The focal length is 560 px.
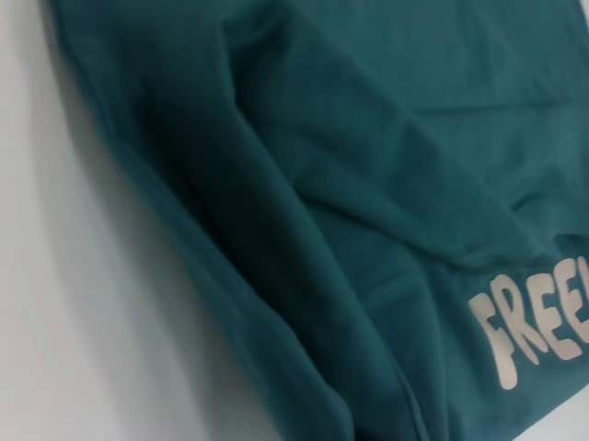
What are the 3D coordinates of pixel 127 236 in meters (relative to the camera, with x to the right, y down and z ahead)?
(-0.053, 0.004, 0.184)

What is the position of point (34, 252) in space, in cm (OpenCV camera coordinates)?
(-7.4, 0.8, 16.4)

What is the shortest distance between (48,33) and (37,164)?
47 mm

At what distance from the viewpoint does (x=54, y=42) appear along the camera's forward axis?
18.5 centimetres

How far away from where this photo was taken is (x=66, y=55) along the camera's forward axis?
18.4 centimetres

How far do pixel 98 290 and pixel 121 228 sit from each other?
0.022 meters

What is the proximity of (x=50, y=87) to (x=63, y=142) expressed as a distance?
0.019 m

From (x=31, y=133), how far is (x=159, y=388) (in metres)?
0.089

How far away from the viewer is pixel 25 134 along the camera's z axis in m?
0.173

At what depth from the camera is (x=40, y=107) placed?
178 mm

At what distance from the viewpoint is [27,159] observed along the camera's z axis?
0.560ft

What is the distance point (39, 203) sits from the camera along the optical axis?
16.9cm

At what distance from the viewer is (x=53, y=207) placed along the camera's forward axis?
0.171 meters

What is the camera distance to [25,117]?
17.5cm

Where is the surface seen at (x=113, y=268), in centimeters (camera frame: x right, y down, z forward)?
(-5.5, 1.4, 17.8)

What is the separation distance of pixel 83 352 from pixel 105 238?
0.036 m

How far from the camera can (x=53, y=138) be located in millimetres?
178
